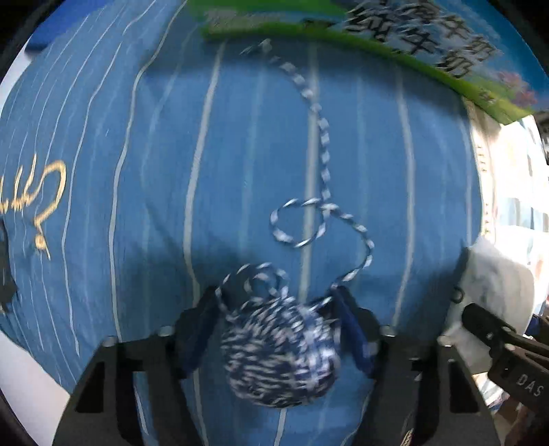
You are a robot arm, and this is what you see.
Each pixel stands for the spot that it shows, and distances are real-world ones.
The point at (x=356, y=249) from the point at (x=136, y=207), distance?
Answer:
About 117 mm.
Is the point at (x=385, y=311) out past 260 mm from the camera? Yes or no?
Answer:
No.
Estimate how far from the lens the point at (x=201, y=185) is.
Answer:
About 94 mm.
